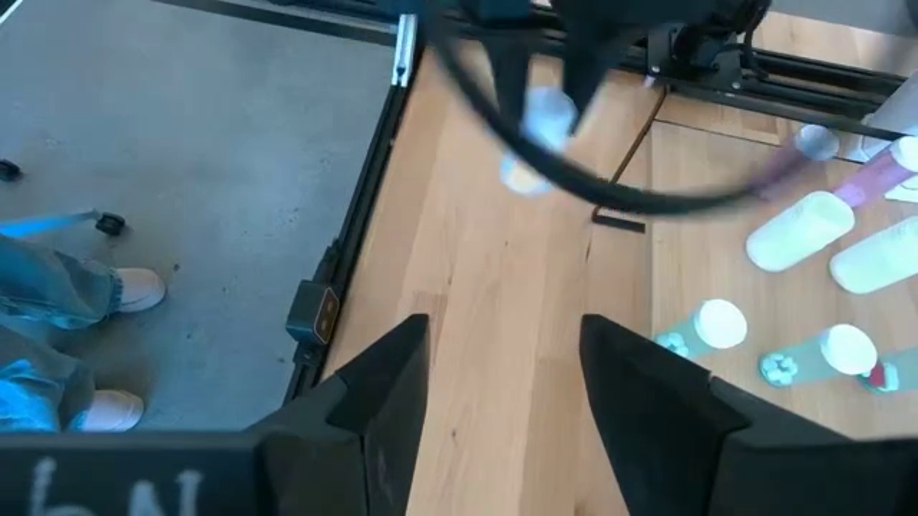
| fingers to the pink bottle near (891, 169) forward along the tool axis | 235 mm |
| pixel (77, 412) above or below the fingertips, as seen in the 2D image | below |
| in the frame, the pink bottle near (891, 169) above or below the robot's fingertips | above |
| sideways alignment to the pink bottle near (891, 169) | 297 mm to the right |
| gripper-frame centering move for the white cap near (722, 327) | 132 mm to the right, 68 mm down |
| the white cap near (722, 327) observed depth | 251 mm |
